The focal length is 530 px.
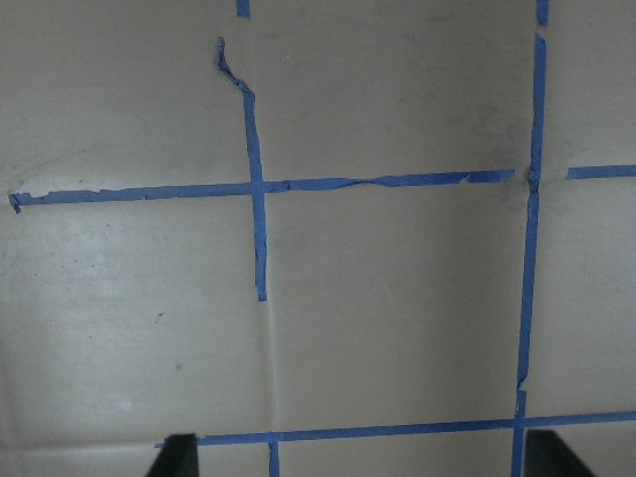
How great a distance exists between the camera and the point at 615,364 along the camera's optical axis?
1.638 ft

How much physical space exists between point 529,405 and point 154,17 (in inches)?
18.78

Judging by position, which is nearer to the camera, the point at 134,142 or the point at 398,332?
the point at 134,142

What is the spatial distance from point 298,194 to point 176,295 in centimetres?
14.1

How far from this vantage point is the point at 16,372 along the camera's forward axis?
0.486m

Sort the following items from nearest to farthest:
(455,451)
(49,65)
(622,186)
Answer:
(49,65) → (622,186) → (455,451)

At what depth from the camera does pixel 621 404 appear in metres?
0.509

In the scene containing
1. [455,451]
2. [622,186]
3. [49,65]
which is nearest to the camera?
[49,65]

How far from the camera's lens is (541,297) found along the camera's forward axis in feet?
1.580

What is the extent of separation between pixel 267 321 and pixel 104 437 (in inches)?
7.65

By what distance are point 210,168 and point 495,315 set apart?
0.286m

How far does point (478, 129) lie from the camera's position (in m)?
0.446

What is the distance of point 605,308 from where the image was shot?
0.486 m

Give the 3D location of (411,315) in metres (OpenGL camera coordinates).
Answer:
(0.085, -0.070, -0.483)

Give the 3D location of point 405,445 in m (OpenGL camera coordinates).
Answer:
(0.085, -0.200, -0.513)

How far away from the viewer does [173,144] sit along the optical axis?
44.3 centimetres

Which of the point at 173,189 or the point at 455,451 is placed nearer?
the point at 173,189

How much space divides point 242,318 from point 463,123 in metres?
0.255

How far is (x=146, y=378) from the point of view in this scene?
49.0 centimetres

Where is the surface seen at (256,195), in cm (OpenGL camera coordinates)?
(-5.2, 3.6, -45.4)

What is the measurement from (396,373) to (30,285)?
0.337m

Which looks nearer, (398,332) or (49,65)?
(49,65)

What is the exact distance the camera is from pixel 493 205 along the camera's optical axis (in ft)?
1.512
